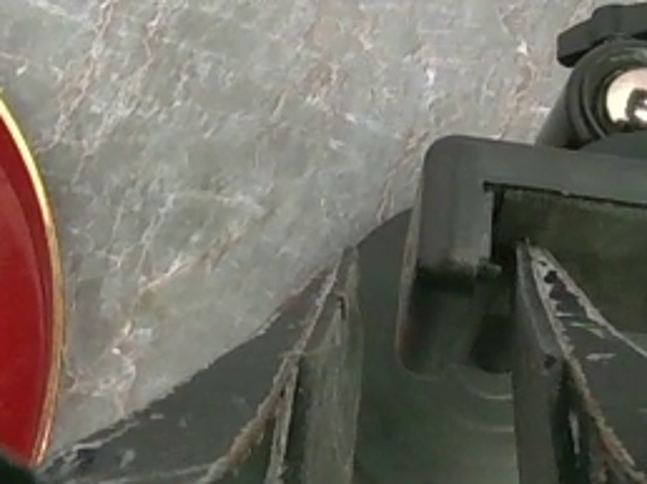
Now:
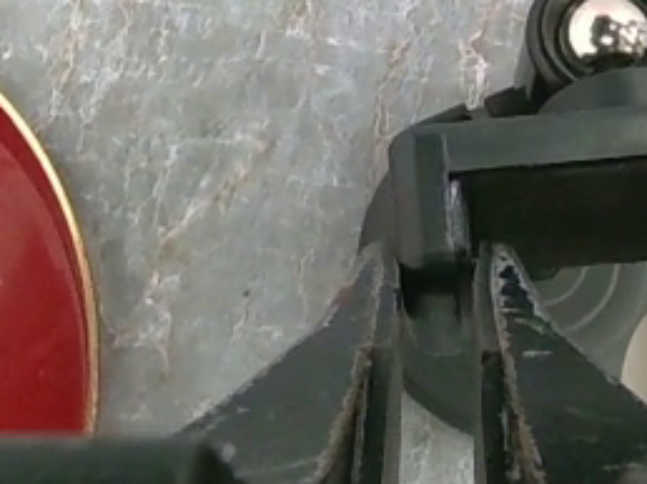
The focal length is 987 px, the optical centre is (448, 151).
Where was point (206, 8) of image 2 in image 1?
[231, 61]
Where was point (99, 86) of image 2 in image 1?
[107, 119]
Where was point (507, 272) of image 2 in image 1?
on the gripper
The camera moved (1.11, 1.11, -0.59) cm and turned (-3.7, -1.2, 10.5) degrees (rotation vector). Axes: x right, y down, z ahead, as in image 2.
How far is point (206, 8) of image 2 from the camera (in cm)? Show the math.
Match in image 1: (231, 61)
Lens distortion: small
Without the rotation = (231, 61) rotated by (3.7, 1.2, -10.5) degrees = (232, 37)
Disparity in y = 37 - 8 = 29 px
Pixels from centre = 37 - 151 = -114 px
Depth = (focal length * move down - pixels from centre * move ahead) / disparity = (987 * 1.11 - (-114) * (-0.59)) / 29 = (1095.57 - 67.26) / 29 = 1028.31 / 29 = 35.5 cm
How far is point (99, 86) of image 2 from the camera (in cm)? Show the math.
Match in image 1: (107, 119)
Lens distortion: small
Without the rotation = (107, 119) rotated by (3.7, 1.2, -10.5) degrees = (123, 116)
Disparity in y = 116 - 86 = 30 px
Pixels from centre = 116 - 151 = -35 px
Depth = (focal length * move down - pixels from centre * move ahead) / disparity = (987 * 1.11 - (-35) * (-0.59)) / 30 = (1095.57 - 20.65) / 30 = 1074.92 / 30 = 35.8 cm
